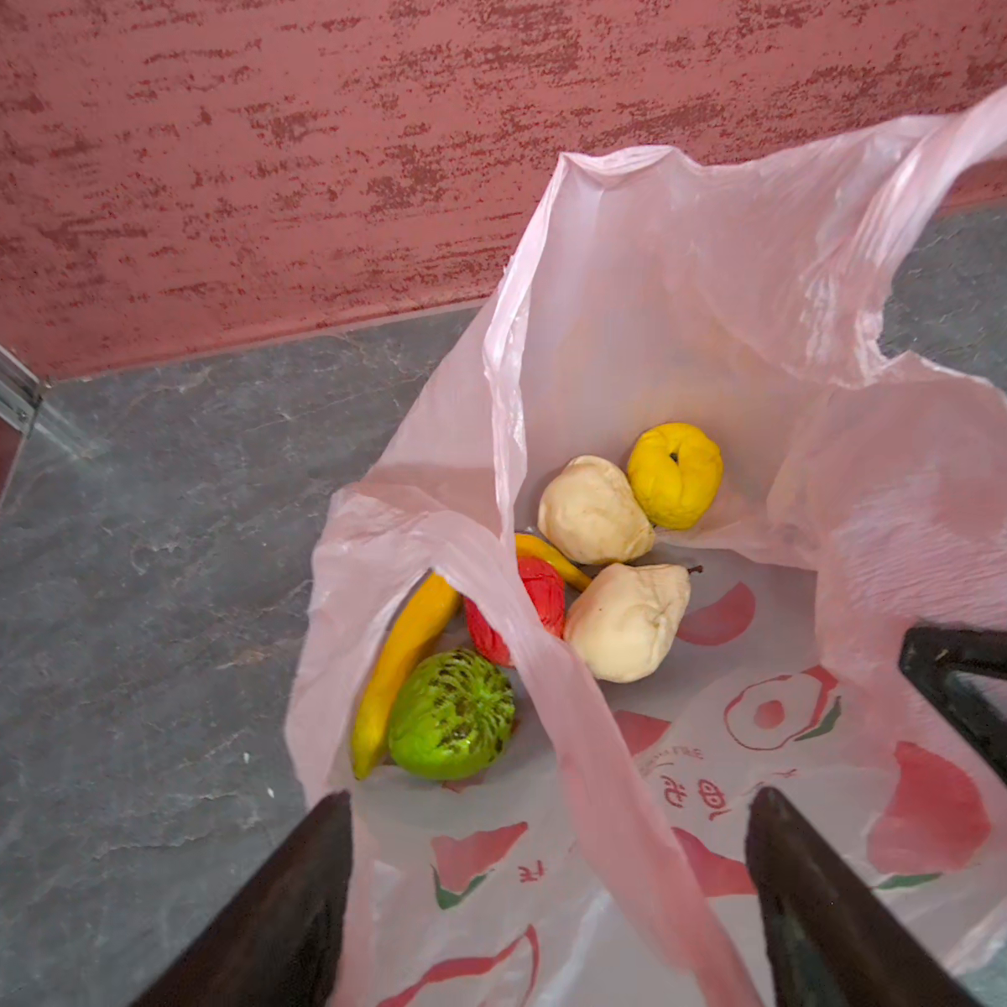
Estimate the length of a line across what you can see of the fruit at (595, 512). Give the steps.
True span: about 6.8 cm
Edges: (547, 539), (633, 493)
Span in pixels = sqrt((633 - 547)^2 + (539 - 493)^2) = 98 px
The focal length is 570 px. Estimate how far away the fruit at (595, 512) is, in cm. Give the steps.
Depth = focal length * true span / span in pixels = 570 * 6.8 / 98 = 39.6 cm
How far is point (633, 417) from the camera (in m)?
0.406
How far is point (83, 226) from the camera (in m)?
0.474
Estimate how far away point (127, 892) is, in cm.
33.9
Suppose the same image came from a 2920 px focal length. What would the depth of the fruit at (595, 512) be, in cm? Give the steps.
Depth = focal length * true span / span in pixels = 2920 * 6.8 / 98 = 202.6 cm
